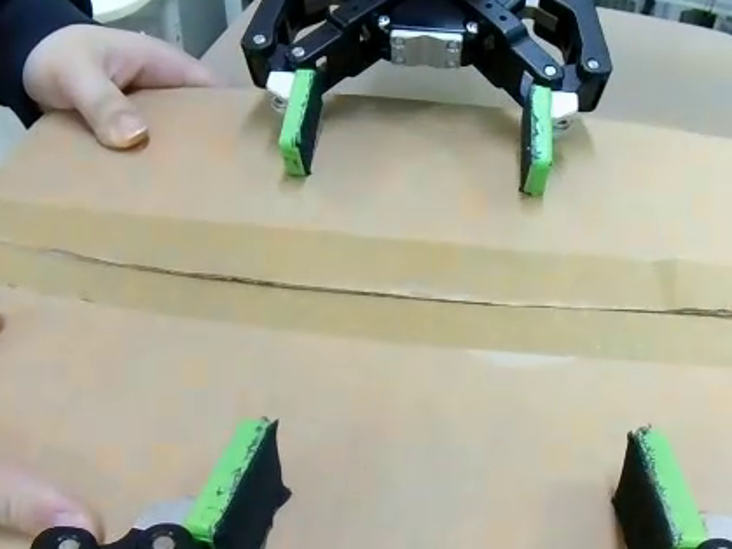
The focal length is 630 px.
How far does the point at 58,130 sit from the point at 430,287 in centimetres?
20.2

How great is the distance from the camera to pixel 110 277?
0.207 meters

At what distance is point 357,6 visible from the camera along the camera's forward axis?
9.77 inches

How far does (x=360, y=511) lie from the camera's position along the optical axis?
0.452ft

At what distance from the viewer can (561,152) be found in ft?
0.842

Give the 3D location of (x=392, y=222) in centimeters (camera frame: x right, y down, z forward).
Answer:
(0.9, -1.8, 22.5)

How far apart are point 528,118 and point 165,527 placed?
0.197 meters

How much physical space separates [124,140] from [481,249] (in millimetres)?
160

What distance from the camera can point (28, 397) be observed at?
16.8cm

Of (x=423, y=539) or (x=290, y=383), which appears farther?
(x=290, y=383)

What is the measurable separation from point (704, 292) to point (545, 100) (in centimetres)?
9.5

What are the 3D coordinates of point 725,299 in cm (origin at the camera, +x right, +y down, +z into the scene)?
(11.9, 0.8, 18.6)

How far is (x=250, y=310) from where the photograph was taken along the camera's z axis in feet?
0.640

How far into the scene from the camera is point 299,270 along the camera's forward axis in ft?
0.680

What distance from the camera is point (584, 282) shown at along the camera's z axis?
0.201 m

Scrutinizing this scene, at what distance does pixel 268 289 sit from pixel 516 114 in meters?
0.150

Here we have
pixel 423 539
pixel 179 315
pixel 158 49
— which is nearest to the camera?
pixel 423 539

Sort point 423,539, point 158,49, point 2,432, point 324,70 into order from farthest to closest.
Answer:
point 158,49
point 324,70
point 2,432
point 423,539

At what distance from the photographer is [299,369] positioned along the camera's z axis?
0.178 meters

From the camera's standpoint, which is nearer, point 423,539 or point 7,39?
point 423,539

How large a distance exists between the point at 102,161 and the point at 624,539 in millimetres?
243

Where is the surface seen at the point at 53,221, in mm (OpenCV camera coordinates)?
(-123, -21, 228)

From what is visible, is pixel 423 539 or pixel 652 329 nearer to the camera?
pixel 423 539
